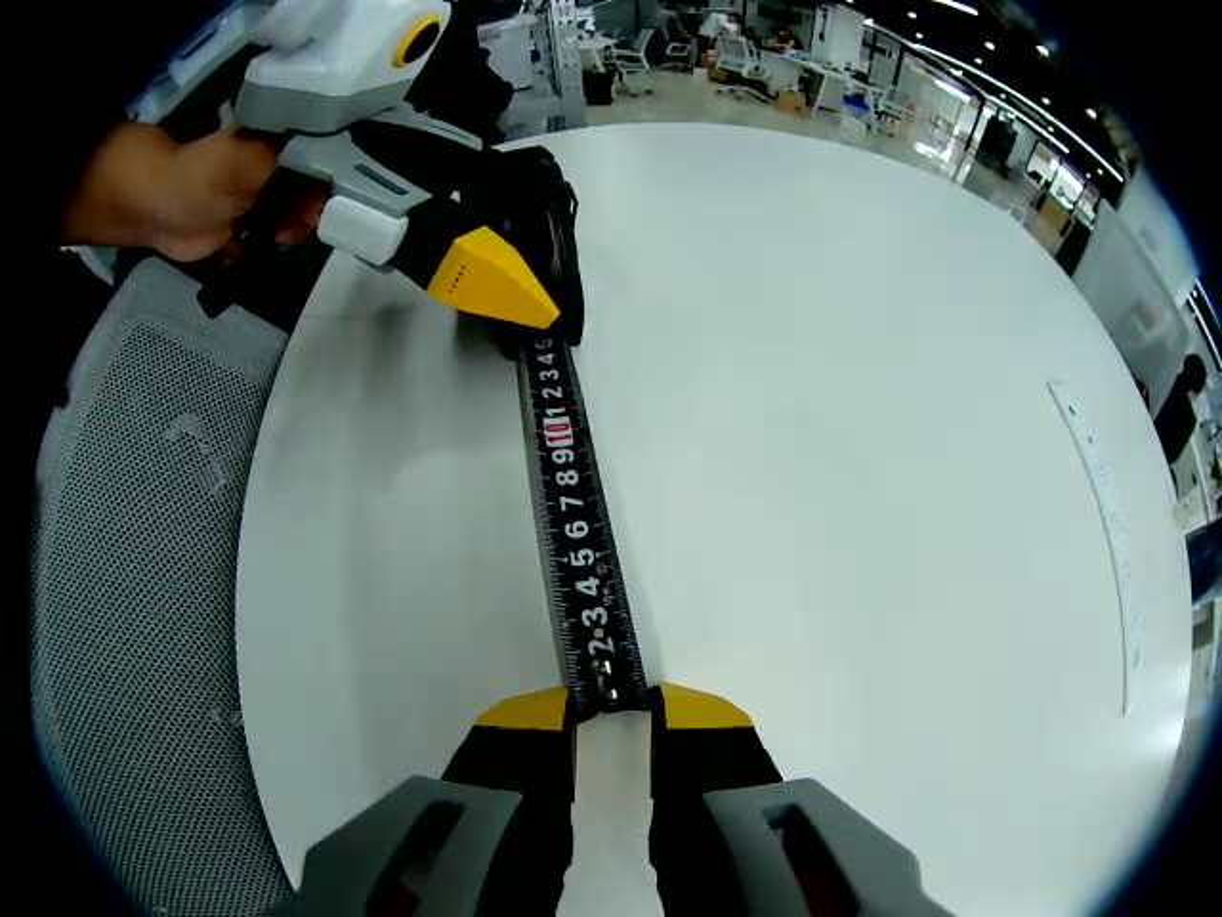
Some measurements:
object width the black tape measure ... 21mm
